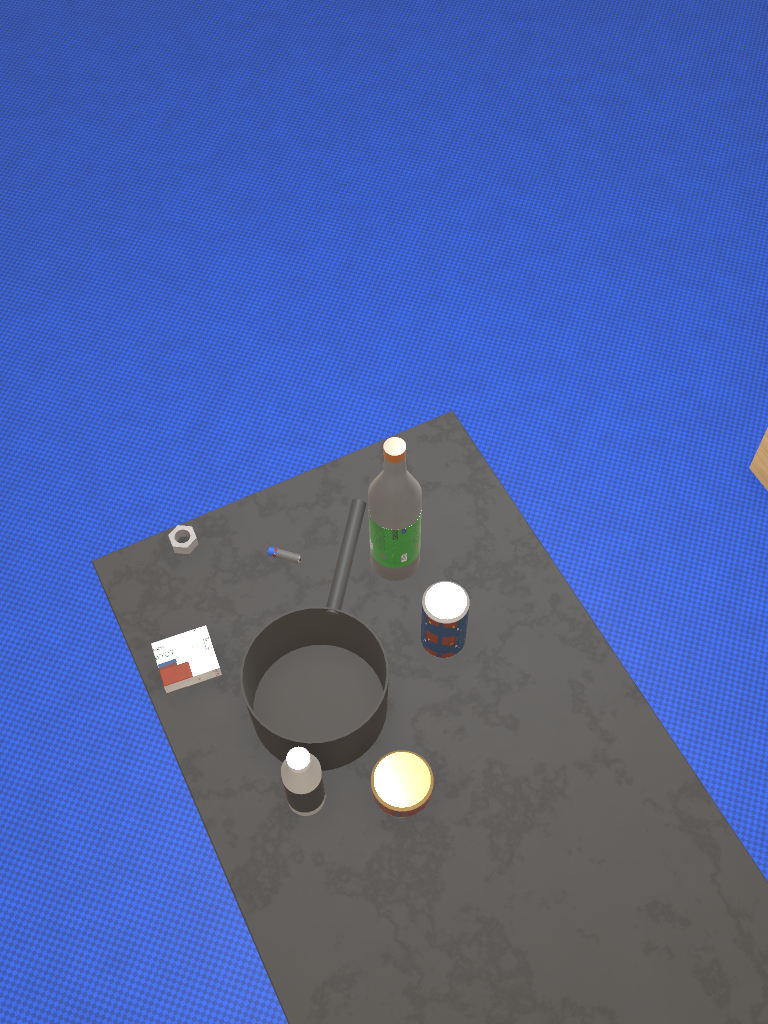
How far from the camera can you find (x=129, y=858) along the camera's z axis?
227.1 centimetres

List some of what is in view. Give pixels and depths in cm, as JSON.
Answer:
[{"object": "pot", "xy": [319, 674], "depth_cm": 168.5}]

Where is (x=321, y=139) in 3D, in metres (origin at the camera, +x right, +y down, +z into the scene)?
(-0.180, -1.076, 3.359)

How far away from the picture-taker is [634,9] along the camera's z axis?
366.4cm

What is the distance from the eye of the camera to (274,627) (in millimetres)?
1621

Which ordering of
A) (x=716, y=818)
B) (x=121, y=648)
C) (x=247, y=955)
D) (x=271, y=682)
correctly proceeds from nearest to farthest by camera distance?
(x=716, y=818), (x=271, y=682), (x=247, y=955), (x=121, y=648)

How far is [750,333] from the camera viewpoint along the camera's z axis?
2.960 m

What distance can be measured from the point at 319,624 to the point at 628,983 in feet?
2.033

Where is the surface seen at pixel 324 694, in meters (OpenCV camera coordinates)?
(-0.085, 0.262, 1.668)

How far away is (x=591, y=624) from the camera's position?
1.727m

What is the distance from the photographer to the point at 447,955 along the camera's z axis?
1.482 m

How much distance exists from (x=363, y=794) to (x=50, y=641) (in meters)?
1.163

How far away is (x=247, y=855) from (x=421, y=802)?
0.243m

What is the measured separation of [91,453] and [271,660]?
1274mm

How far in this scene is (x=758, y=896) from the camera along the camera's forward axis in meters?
1.517

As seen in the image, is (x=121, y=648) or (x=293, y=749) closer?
(x=293, y=749)

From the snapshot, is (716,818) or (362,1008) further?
(716,818)

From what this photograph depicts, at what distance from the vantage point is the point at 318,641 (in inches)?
66.94
